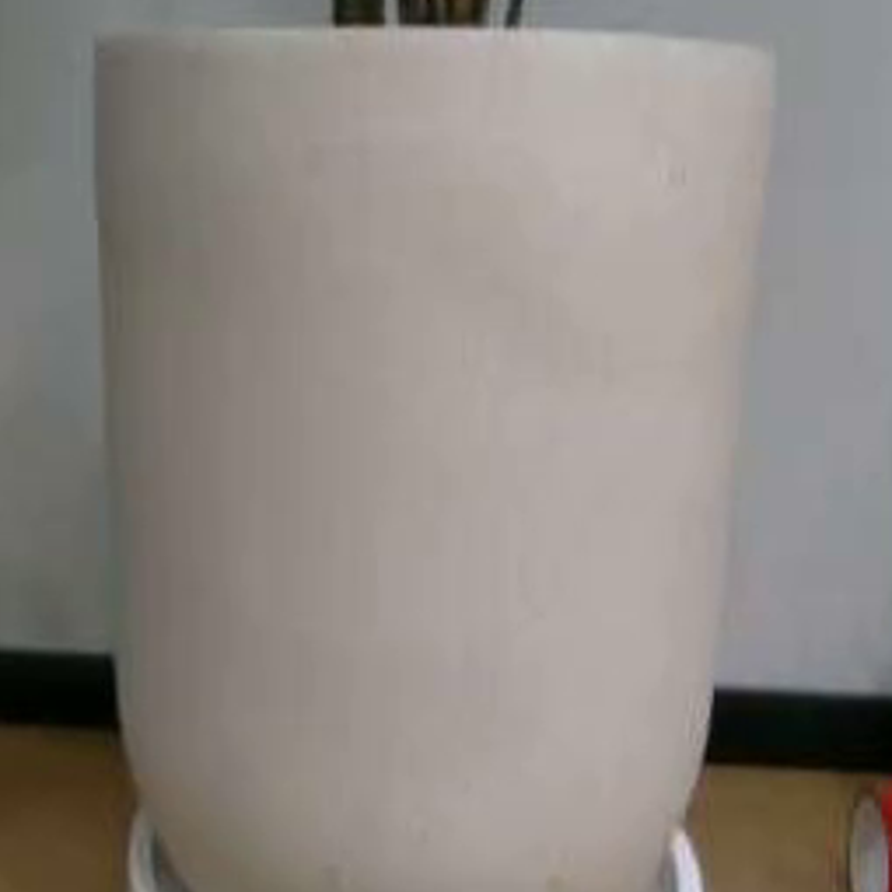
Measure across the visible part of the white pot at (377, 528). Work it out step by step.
Actual size ≈ 34.7 cm
Endpoints: (117, 528), (725, 528)
Apparent size = 725 - 117 = 608 px
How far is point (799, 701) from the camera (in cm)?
110.6
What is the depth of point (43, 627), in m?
1.172
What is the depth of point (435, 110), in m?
0.524
